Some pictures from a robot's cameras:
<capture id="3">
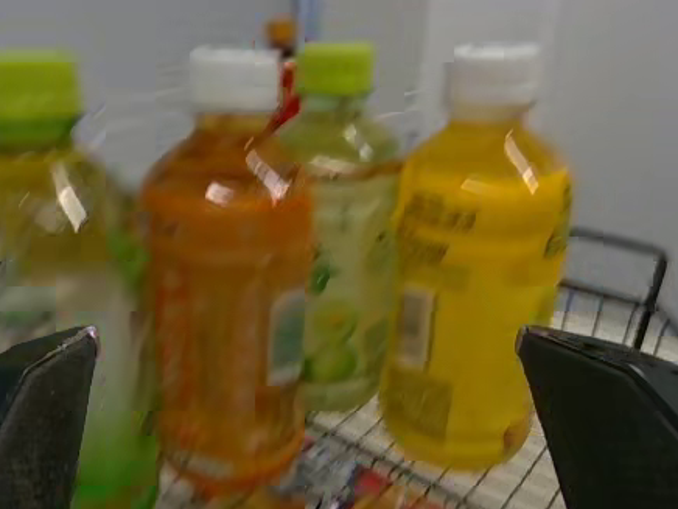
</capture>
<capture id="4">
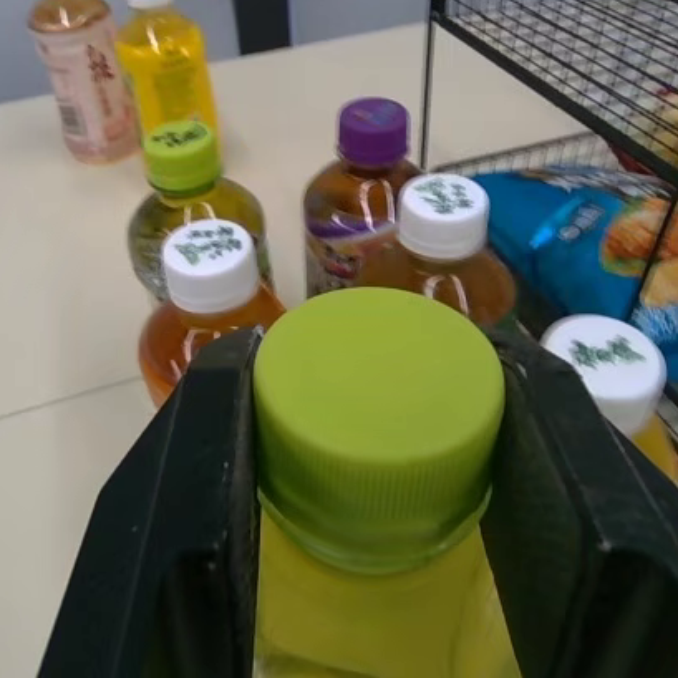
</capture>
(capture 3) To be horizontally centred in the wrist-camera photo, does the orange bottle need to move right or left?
right
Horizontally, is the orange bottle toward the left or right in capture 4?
left
